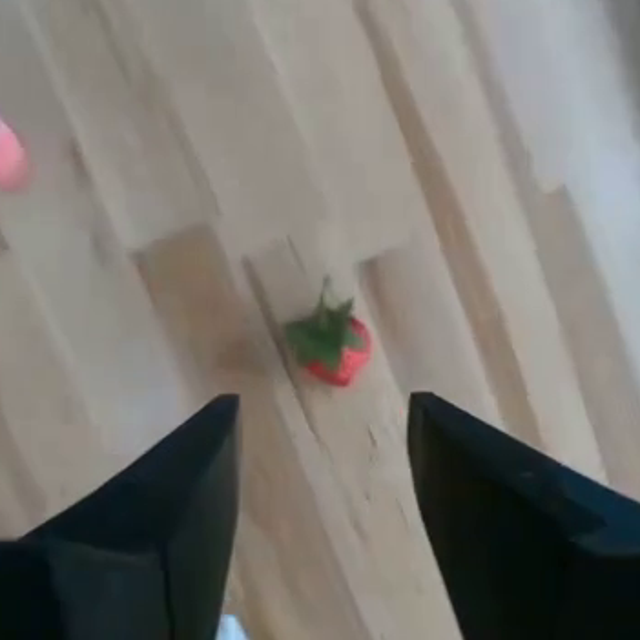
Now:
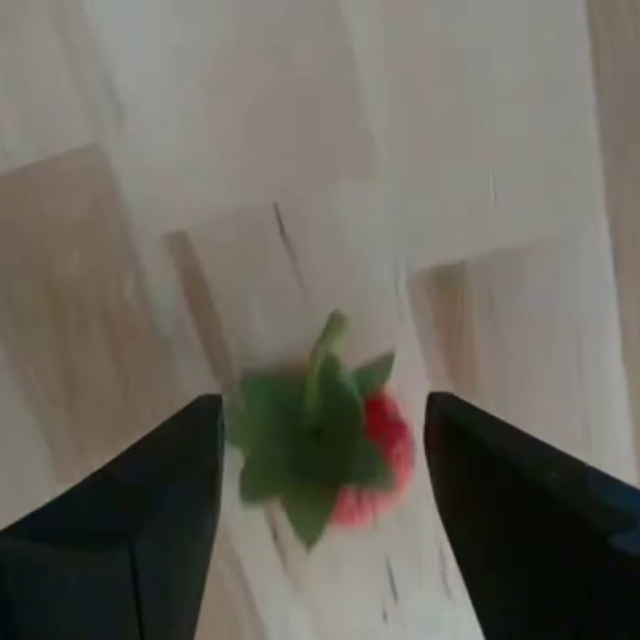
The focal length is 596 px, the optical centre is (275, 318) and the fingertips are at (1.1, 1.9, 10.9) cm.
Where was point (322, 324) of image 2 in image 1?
[317, 292]
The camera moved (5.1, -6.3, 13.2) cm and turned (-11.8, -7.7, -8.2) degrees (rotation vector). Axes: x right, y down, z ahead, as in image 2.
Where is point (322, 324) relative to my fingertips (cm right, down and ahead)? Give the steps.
In image 1: (317, 292)
Lens distortion: small
With the camera's turn undone = (317, 292) rotated by (11.8, 7.7, 8.2) degrees = (414, 177)
Parallax in y = 177 - 324 = -147 px
Pixels from centre = 177 - 318 = -141 px
Depth = (focal length * move down - pixels from centre * move ahead) / parallax = (596 * (-6.3) - (-141) * 13.2) / (-147) = (-3754.8 - (-1861.2)) / (-147) = -1893.6 / (-147) = 12.9 cm
Right of the camera = (x - centre x) * depth / focal length = (322 - 275) * 12.9 / 596 = 1.0 cm
Down from the camera = (y - centre y) * depth / focal length = (324 - 318) * 12.9 / 596 = 0.1 cm
From the fingertips = (right, down, depth) - fingertips = (1.0, 0.1, 12.9) - (1.1, 1.9, 10.9) = (-0.1, -1.8, 2.0) cm
If I closed now, would that point be between the fingertips? no
